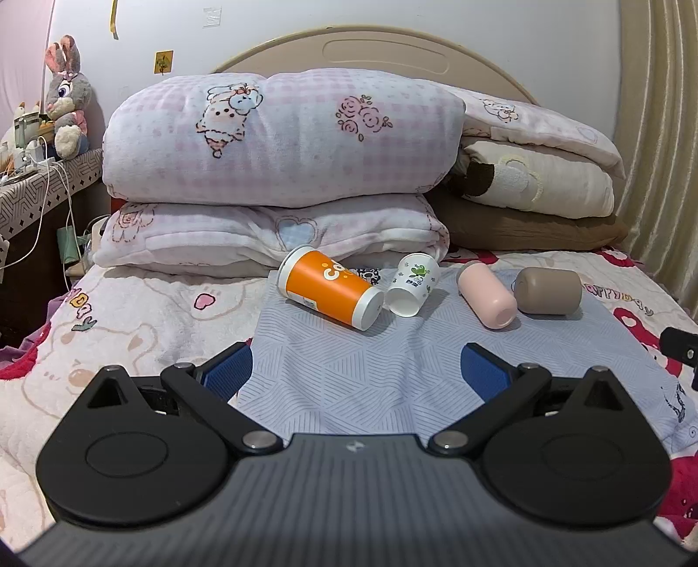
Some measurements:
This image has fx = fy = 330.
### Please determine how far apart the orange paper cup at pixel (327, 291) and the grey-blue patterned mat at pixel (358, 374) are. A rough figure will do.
5 inches

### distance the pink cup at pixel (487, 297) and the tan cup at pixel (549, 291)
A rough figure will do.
5 inches

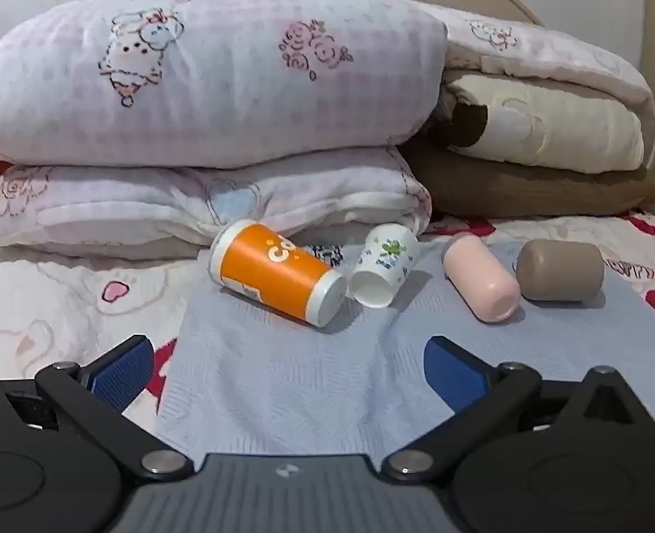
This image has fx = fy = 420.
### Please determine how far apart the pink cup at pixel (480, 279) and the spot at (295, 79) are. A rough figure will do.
12 inches

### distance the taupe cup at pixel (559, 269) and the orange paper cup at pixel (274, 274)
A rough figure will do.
13 inches

